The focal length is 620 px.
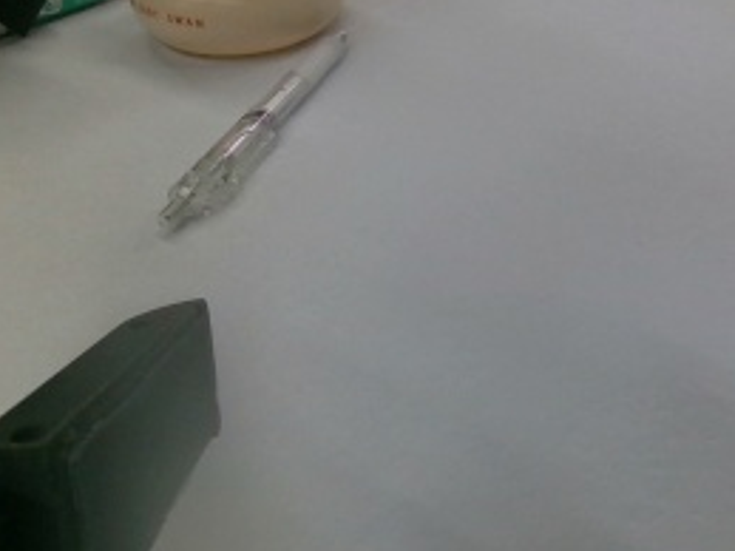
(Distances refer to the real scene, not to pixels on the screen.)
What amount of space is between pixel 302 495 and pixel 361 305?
0.188 ft

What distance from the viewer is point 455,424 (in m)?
0.144

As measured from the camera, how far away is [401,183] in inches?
8.51

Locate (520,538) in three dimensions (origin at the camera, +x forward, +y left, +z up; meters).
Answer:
(0.123, -0.032, -0.054)

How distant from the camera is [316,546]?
0.127m

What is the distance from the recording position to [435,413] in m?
0.147

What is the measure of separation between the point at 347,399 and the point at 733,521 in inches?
3.54

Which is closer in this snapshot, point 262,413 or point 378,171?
point 262,413

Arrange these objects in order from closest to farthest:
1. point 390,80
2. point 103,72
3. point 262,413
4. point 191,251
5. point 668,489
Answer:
point 668,489, point 262,413, point 191,251, point 390,80, point 103,72

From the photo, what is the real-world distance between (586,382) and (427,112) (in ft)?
0.460

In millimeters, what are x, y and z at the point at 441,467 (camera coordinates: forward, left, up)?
(137, -17, -43)

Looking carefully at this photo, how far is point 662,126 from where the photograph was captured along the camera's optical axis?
23.0cm

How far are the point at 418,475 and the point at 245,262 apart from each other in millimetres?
88

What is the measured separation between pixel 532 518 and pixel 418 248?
9.0cm

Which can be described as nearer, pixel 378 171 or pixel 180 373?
pixel 180 373

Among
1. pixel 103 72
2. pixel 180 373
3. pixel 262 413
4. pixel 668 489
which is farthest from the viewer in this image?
pixel 103 72

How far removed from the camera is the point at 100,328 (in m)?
0.178

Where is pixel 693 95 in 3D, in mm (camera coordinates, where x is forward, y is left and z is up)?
(246, -137, 76)

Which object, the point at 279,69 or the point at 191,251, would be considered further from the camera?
the point at 279,69

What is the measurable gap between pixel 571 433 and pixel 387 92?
17.3 cm

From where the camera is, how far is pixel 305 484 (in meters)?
0.137

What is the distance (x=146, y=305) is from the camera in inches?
7.18

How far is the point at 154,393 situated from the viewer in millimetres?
75
